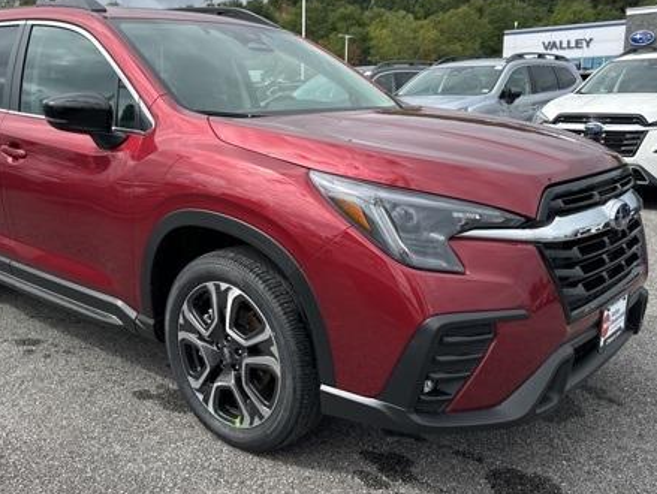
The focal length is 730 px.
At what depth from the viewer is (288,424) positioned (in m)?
2.67

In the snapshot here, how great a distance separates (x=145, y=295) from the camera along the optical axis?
309 centimetres

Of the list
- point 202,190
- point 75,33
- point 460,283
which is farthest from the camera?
point 75,33

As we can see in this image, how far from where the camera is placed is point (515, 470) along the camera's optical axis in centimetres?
283

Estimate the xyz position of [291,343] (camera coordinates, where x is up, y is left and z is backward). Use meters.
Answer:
(-0.34, 0.13, -2.57)

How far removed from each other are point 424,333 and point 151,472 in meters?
1.22

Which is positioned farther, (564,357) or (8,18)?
(8,18)

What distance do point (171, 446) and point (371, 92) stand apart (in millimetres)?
2191

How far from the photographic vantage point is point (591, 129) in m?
5.11

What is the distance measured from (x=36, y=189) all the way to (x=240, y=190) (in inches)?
53.4

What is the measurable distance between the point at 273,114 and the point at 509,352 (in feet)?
4.76

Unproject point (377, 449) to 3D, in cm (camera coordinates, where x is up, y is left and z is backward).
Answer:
(-81, -19, -295)

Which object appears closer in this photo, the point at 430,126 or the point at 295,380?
the point at 295,380

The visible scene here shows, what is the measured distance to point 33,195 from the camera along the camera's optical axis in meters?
3.46

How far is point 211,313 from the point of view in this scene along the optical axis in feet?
9.31

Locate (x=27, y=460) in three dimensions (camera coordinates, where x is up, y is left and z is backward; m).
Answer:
(-0.83, 1.17, -2.78)

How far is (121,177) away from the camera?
119 inches

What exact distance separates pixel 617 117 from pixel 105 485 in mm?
6961

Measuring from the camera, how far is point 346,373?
8.11 feet

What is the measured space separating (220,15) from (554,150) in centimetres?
218

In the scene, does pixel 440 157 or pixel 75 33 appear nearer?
pixel 440 157

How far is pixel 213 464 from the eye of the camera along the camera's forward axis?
110 inches

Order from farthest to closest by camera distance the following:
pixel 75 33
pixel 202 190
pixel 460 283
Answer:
pixel 75 33 → pixel 202 190 → pixel 460 283
